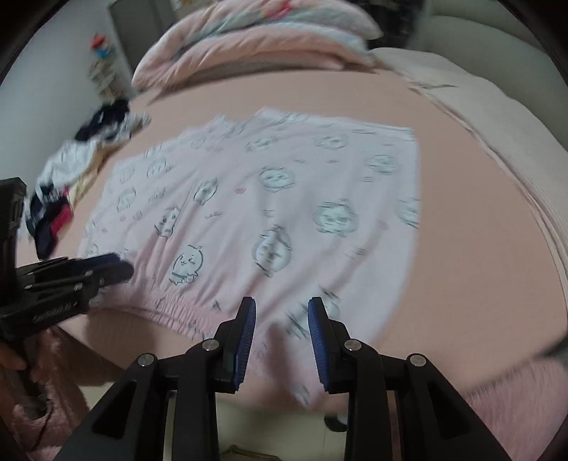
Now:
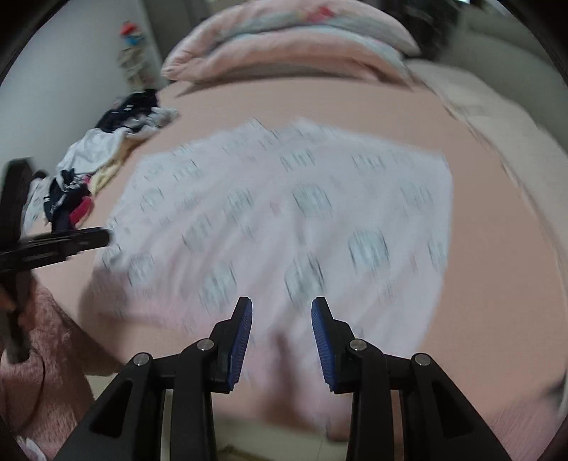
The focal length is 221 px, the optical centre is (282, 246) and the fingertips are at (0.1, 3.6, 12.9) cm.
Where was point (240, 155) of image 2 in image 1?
[207, 149]
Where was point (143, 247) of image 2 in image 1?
[119, 242]
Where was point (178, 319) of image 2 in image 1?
[153, 306]
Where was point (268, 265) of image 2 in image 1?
[236, 243]
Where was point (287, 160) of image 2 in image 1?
[252, 148]
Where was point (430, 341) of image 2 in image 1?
[406, 304]
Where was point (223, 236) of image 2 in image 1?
[192, 222]
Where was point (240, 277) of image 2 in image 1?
[209, 258]
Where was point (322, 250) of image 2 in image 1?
[289, 224]
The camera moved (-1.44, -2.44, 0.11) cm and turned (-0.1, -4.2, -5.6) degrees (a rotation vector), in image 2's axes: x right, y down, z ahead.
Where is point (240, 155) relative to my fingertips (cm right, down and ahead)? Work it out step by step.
In image 1: (207, 149)
Lens distortion: too large to triangulate
Estimated depth: about 31.4 cm
Right of the camera: about -6.5 cm
Down from the camera: about -14.0 cm
From the fingertips = (right, down, depth) - fingertips = (-6.5, -14.0, 31.4) - (0.1, 3.6, 12.9) = (-6.6, -17.6, 18.5) cm
Between the fingers? no
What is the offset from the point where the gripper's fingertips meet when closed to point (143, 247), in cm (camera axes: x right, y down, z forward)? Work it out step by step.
In image 1: (119, 242)
Lens distortion: too large to triangulate
Estimated depth: about 24.0 cm
Right of the camera: about -17.5 cm
Down from the camera: about 0.1 cm
From the fingertips = (right, down, depth) - fingertips = (-17.5, 0.1, 24.0) - (0.1, 3.6, 12.9) = (-17.6, -3.5, 11.1) cm
Between the fingers? no
